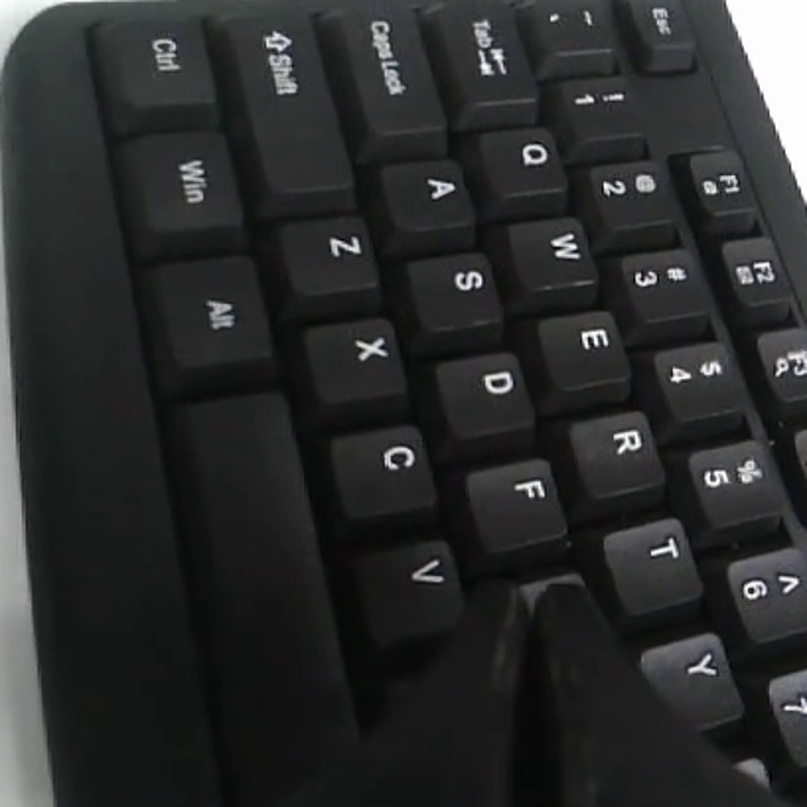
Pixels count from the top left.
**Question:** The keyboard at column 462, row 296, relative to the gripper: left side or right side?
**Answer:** Should be left.

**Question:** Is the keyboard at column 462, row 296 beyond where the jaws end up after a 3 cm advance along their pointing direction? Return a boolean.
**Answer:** true

